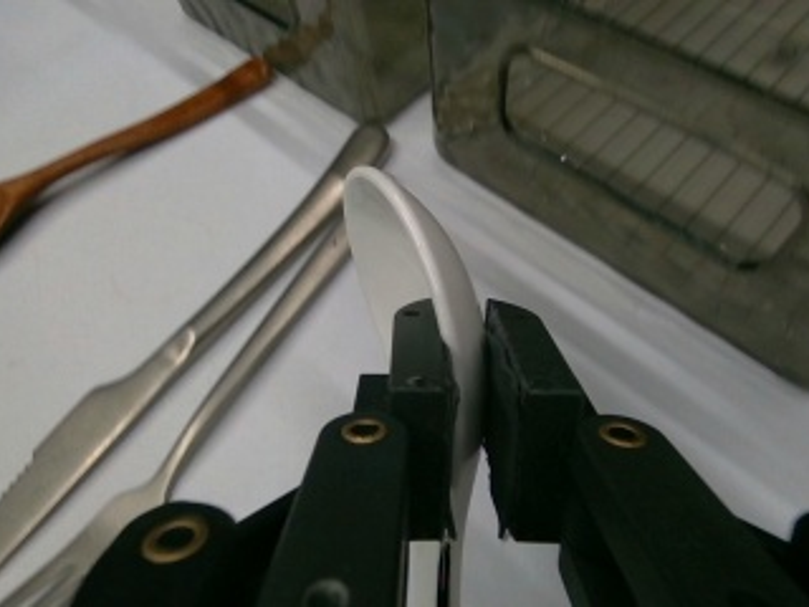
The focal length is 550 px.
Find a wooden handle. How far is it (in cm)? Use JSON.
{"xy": [251, 74], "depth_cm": 24.1}
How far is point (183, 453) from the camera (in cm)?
16.2
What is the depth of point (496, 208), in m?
0.20
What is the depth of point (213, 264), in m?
0.20
